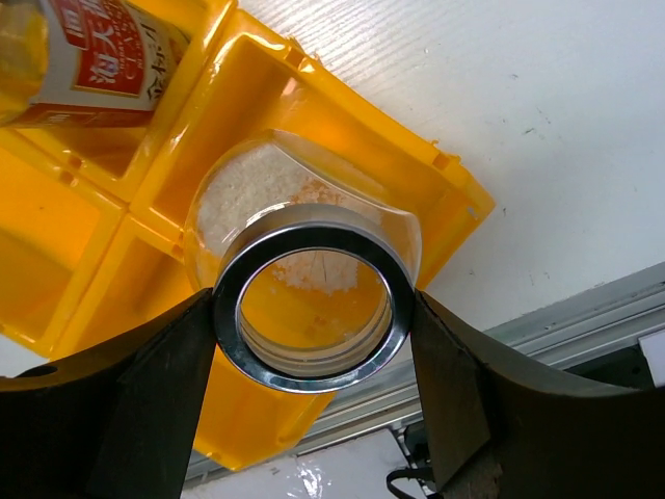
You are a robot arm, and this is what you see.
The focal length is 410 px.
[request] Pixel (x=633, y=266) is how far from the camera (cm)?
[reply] 30cm
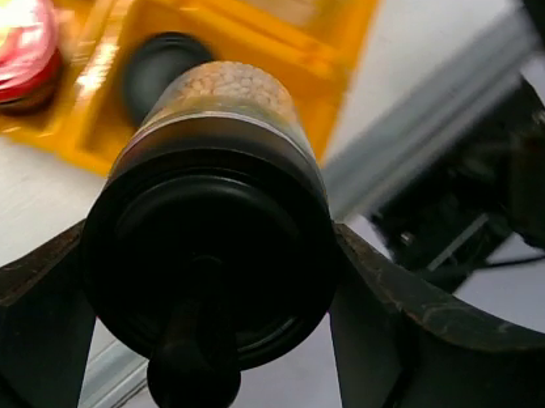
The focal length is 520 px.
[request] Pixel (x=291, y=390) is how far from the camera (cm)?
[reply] 44cm
